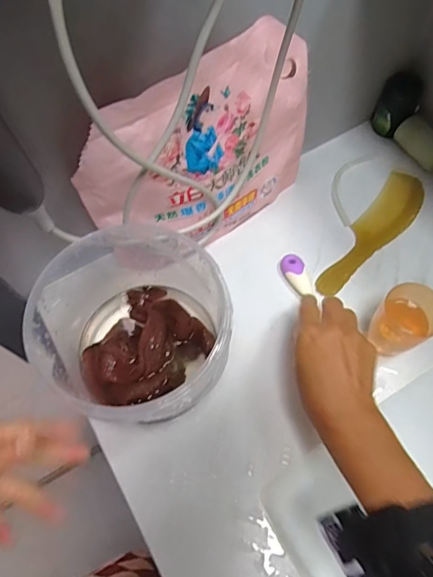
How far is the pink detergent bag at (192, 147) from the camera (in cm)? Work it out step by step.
Edge pixels: (74, 187), (308, 55)
True span ≈ 27.0 cm
Span in the image = √((308 − 74)² + (187 − 55)²) = 269 px
Focal length ≈ 430 px
Distance = focal length × true span / span in the image = 430 × 27.0 / 269 = 43.2 cm
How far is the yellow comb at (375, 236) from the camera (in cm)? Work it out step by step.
Edge pixels: (416, 177), (326, 296)
True span ≈ 17.9 cm
Span in the image = √((416 − 326)² + (296 − 177)²) = 149 px
Distance = focal length × true span / span in the image = 430 × 17.9 / 149 = 51.7 cm
